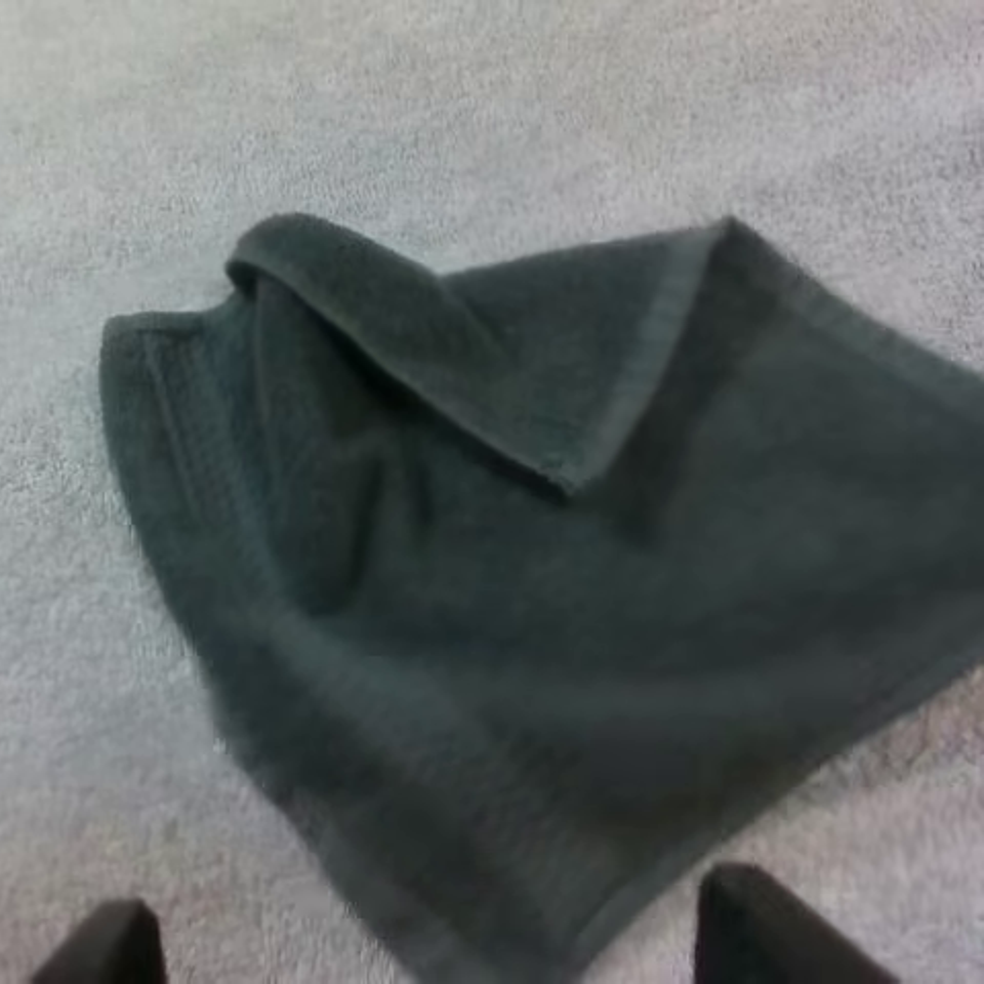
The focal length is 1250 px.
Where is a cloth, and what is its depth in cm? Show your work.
Location: (548, 552)
Endpoints: (230, 737), (811, 279)
Size in pixels = sqrt((811 - 230)^2 + (737 - 279)^2) = 740 px
Physical size: about 18.7 cm
Distance = focal length * physical size / size in pixels = 1250 * 18.7 / 740 = 31.6 cm
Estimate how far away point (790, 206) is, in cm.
32.4
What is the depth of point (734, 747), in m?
0.284
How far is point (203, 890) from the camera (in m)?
0.298
